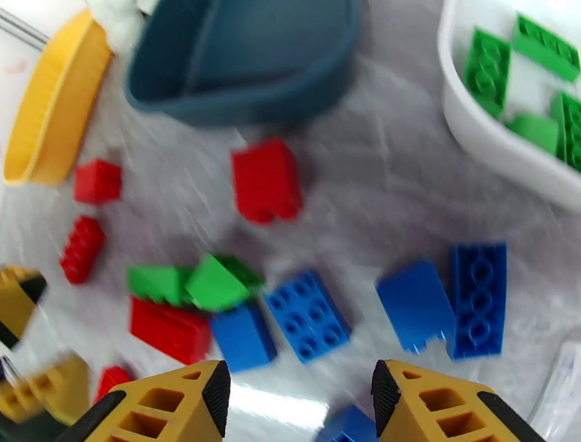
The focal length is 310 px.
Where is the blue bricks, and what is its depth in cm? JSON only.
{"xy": [309, 314], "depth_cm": 16.4}
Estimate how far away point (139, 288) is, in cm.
18.7
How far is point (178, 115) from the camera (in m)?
0.167
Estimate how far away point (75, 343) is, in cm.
24.7
